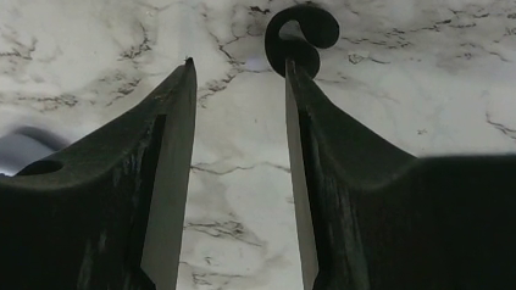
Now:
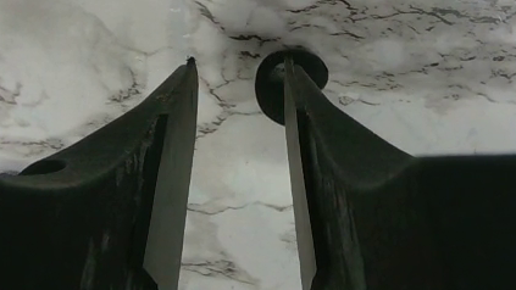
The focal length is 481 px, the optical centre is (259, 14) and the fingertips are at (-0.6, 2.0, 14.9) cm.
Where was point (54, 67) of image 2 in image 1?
[68, 22]
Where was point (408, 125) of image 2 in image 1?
[419, 85]
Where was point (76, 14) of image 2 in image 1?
out of view
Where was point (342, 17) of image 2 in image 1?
out of view
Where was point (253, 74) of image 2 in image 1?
[262, 31]
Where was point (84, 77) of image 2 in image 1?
[97, 32]
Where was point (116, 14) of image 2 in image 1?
out of view
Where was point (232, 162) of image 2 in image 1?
[241, 121]
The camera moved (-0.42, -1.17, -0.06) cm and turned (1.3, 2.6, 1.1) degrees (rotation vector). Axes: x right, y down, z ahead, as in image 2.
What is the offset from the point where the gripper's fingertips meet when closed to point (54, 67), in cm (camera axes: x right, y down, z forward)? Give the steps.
In image 1: (68, 22)
Lens distortion: small
Corrected for the turn = (68, 22) rotated by (-1.3, -2.6, -1.1) degrees = (42, 37)
Parallax in y = 37 - 67 = -30 px
Pixels from centre = 37 - 14 = 23 px
Depth = (focal length · move down - pixels from centre · move ahead) / parallax = (481 · (-1.17) - 23 · (-0.06)) / (-30) = (-562.77 - (-1.38)) / (-30) = -561.39 / (-30) = 18.7 cm
Right of the camera = (x - centre x) · depth / focal length = (54 - 259) · 18.7 / 481 = -8.0 cm
Down from the camera = (y - centre y) · depth / focal length = (67 - 14) · 18.7 / 481 = 2.1 cm
From the fingertips = (right, down, depth) - fingertips = (-8.0, 2.1, 18.7) - (-0.6, 2.0, 14.9) = (-7.4, 0.1, 3.8) cm
Between the fingers? no
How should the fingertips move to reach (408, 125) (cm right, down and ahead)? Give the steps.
In image 1: (419, 85)
Lens distortion: small
Corrected for the turn = (419, 85) rotated by (-1.3, -2.6, -1.1) degrees = (397, 92)
Parallax in y = 92 - 125 = -33 px
Pixels from centre = 92 - 14 = 78 px
Depth = (focal length · move down - pixels from centre · move ahead) / parallax = (481 · (-1.17) - 78 · (-0.06)) / (-33) = (-562.77 - (-4.68)) / (-33) = -558.09 / (-33) = 16.9 cm
Right of the camera = (x - centre x) · depth / focal length = (408 - 259) · 16.9 / 481 = 5.2 cm
Down from the camera = (y - centre y) · depth / focal length = (125 - 14) · 16.9 / 481 = 3.9 cm
From the fingertips = (right, down, depth) - fingertips = (5.2, 3.9, 16.9) - (-0.6, 2.0, 14.9) = (5.8, 1.9, 2.0) cm
Between the fingers? no
